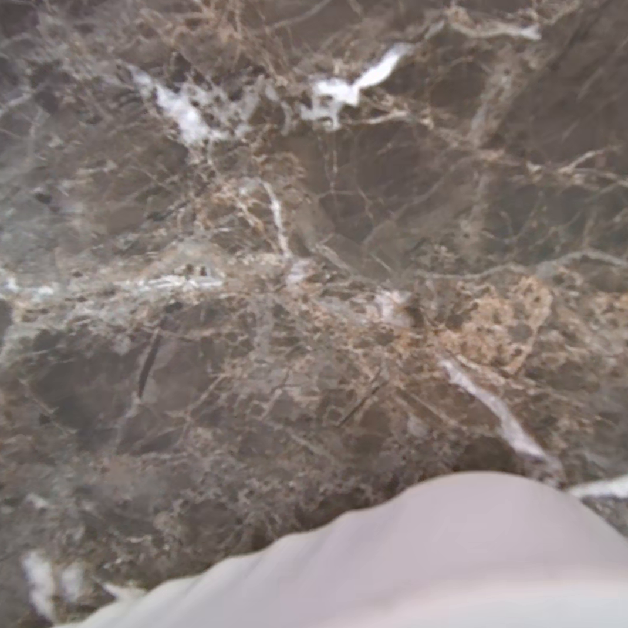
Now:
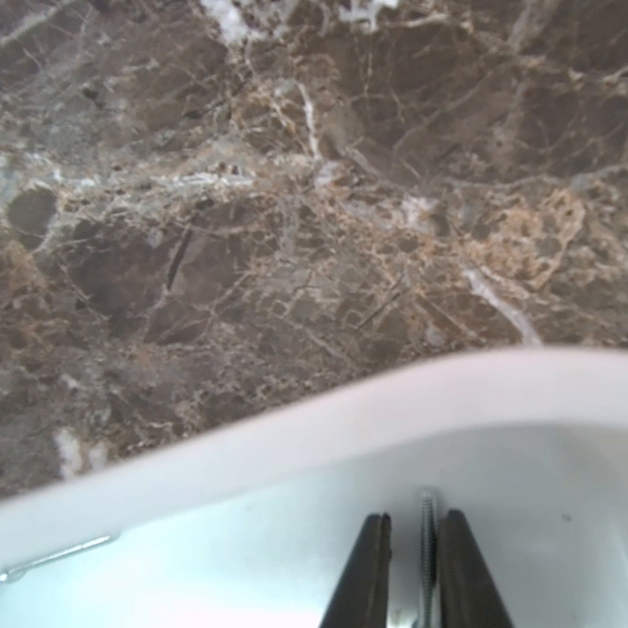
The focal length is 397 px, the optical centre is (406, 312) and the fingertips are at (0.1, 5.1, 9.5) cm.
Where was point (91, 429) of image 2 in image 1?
[63, 550]
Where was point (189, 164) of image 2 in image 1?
[155, 267]
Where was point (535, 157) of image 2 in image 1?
[501, 247]
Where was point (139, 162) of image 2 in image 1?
[101, 267]
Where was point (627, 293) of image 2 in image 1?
[597, 373]
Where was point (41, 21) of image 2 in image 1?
out of view
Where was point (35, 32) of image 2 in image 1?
out of view
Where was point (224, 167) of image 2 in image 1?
[191, 269]
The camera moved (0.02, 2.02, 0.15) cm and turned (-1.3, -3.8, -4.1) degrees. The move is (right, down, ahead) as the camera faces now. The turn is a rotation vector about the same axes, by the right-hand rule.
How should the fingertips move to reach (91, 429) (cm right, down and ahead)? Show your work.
In image 1: (63, 550)
Lens distortion: small, but non-square pixels can throw off triangulation
Depth ~ 11.4 cm
Right of the camera ~ -9.1 cm
Down from the camera ~ 3.1 cm
Offset = (right, down, depth) - fingertips = (-9.1, 3.1, 11.4) - (0.1, 5.1, 9.5) = (-9.2, -2.0, 1.9) cm
Would the fingertips close on that exact spot? no
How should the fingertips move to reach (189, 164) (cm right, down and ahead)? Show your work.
In image 1: (155, 267)
Lens distortion: small
With the camera's turn undone = (155, 267) rotated by (1.3, 3.8, 4.1) degrees = (194, 243)
Shift in y = 243 - 164 = 79 px
Pixels from centre = 243 - 312 = -69 px
Depth = (focal length * move down - pixels from centre * move ahead) / shift = (397 * 2.02 - (-69) * 0.15) / 79 = (801.94 - (-10.35)) / 79 = 812.29 / 79 = 10.3 cm
Right of the camera ~ -5.6 cm
Down from the camera ~ -3.6 cm
Offset = (right, down, depth) - fingertips = (-5.6, -3.6, 10.3) - (0.1, 5.1, 9.5) = (-5.7, -8.7, 0.8) cm
Would the fingertips close on that exact spot? no
